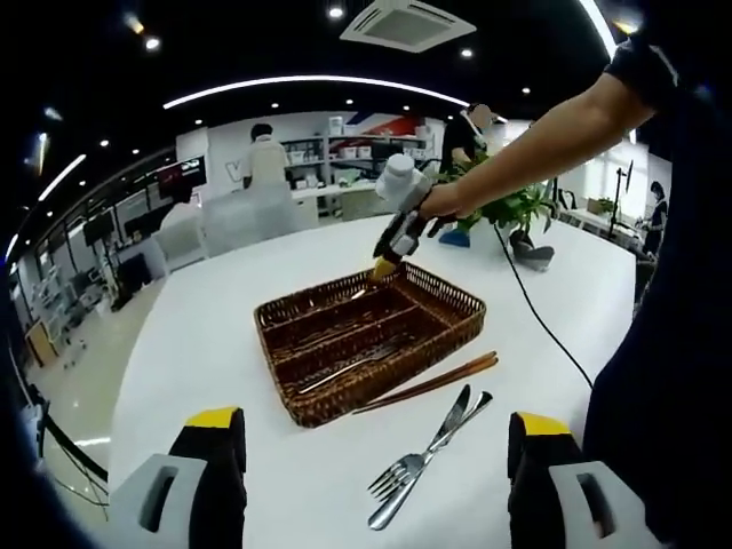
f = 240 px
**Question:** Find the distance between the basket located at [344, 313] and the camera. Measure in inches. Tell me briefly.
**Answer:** Along the camera's viewing axis, the basket located at [344, 313] is 17.2 in out.

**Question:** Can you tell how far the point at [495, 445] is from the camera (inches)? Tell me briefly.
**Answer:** The point at [495, 445] appears at a camera distance of 8.7 in.

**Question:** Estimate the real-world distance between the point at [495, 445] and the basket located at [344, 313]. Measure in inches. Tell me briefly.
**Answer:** The distance from the point at [495, 445] to the basket located at [344, 313] is 12.8 in.

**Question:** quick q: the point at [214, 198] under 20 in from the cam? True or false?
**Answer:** false

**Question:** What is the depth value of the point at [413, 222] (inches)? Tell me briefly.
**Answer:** The depth of the point at [413, 222] is 13.8 in.

